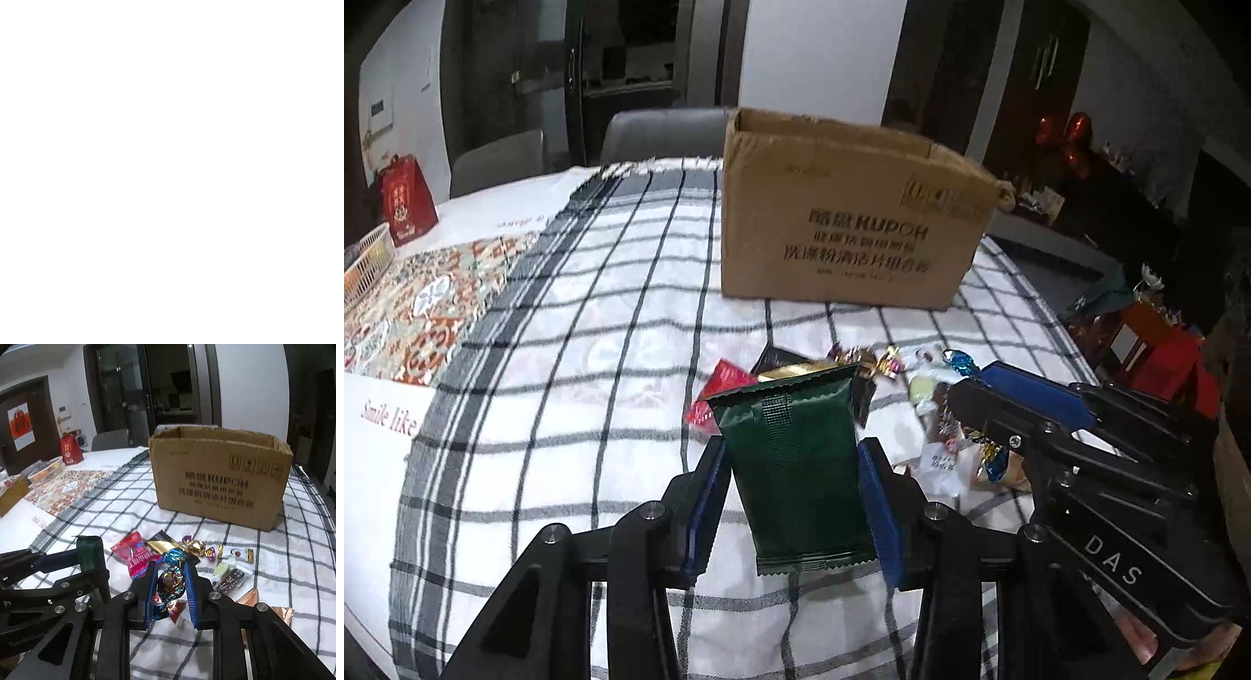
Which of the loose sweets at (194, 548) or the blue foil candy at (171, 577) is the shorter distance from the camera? The blue foil candy.
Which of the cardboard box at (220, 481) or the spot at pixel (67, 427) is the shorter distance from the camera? The cardboard box at (220, 481).
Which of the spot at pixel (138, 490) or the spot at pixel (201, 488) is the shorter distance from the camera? The spot at pixel (201, 488).
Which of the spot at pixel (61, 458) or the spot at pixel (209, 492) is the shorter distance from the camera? The spot at pixel (209, 492).
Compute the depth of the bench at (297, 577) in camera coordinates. Approximately 0.170 metres.
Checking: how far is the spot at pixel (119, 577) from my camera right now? Approximately 0.220 metres.
